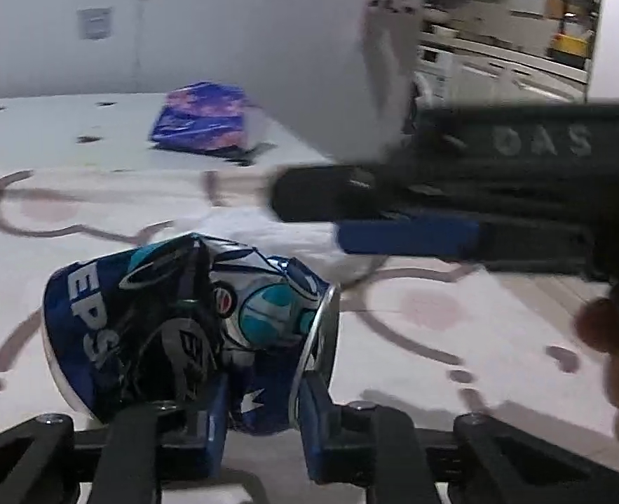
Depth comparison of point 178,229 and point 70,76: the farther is point 70,76.
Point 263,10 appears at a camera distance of 92.5 cm.
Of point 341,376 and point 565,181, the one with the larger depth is point 341,376.
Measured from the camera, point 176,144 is 57.1 cm away.
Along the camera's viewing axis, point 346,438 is 9.6 cm out.
